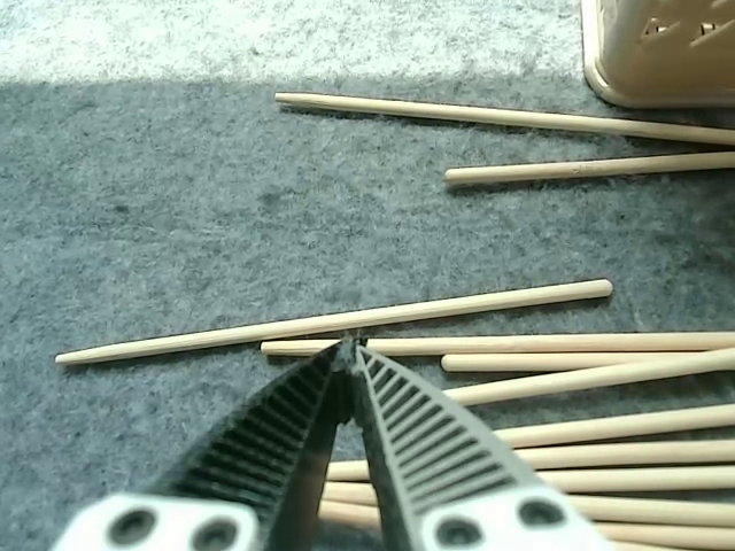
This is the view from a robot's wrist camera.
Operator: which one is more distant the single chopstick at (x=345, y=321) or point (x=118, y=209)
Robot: Point (x=118, y=209) is the more distant one.
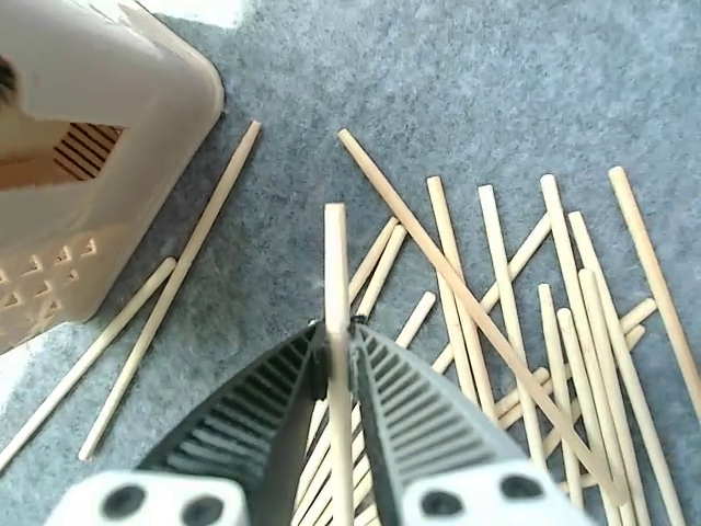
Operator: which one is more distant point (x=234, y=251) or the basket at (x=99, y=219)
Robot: Point (x=234, y=251) is the more distant one.
